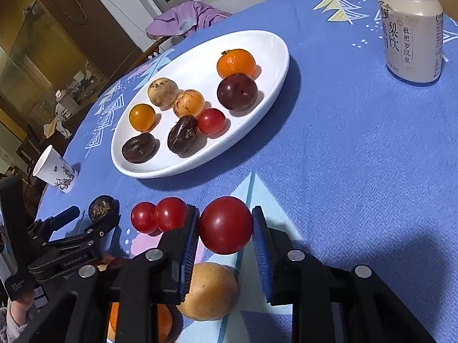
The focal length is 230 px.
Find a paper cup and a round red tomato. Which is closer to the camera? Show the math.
Paper cup: at (52, 169), depth ≈ 33.3 cm
Round red tomato: at (225, 226), depth ≈ 11.0 cm
Compare the depths: 11.0 < 33.3
Answer: round red tomato
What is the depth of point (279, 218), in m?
0.156
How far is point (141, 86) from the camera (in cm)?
47.2
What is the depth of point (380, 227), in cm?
11.4
